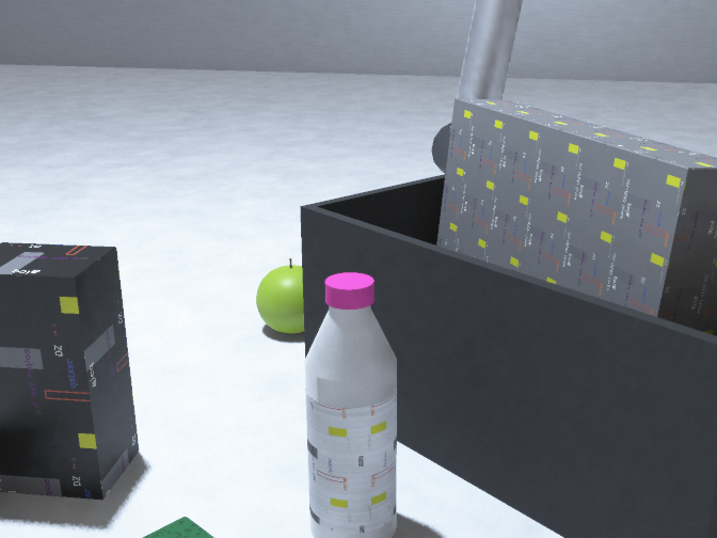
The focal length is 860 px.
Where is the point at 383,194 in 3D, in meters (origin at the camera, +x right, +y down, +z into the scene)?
(0.022, -0.066, 0.766)

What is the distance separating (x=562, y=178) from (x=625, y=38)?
228.9 cm

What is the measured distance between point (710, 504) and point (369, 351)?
0.21 metres

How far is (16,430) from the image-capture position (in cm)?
61.0

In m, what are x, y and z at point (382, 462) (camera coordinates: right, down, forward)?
(0.015, 0.123, 0.546)

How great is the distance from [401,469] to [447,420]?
54 mm

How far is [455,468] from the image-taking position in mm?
642

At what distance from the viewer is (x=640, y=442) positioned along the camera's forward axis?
0.51 m

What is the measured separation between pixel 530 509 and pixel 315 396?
0.18 meters

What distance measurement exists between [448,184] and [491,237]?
85mm

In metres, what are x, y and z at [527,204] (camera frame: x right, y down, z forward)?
(0.130, -0.050, 0.661)

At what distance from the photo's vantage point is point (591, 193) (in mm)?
591

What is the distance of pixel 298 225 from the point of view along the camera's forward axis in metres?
1.26

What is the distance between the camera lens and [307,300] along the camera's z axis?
0.74 meters

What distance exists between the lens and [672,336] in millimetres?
473

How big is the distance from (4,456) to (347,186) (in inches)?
36.71

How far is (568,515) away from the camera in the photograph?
56.4cm

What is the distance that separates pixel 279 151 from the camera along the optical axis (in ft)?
5.78
